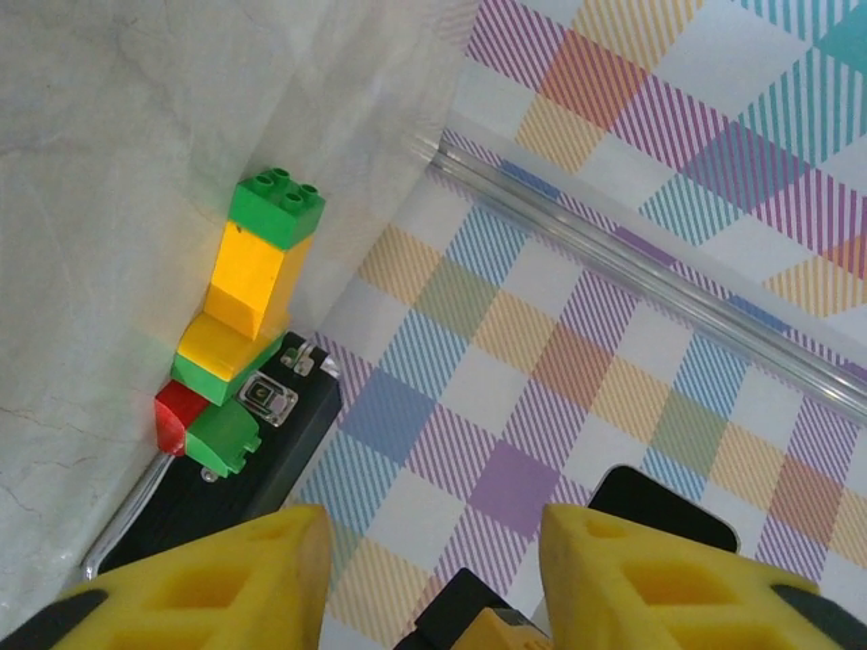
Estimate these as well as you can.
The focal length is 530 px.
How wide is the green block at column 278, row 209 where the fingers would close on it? 1.6 inches.
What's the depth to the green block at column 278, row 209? 9.4 inches.
